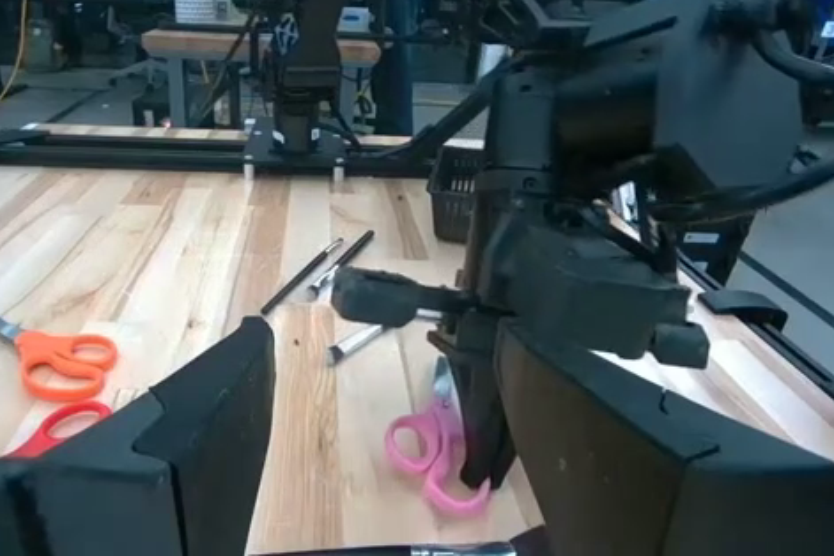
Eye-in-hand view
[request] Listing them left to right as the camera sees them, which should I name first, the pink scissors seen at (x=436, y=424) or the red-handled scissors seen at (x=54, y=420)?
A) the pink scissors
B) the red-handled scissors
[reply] B
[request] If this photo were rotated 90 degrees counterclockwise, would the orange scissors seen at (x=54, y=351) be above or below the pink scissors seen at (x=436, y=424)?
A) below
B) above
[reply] A
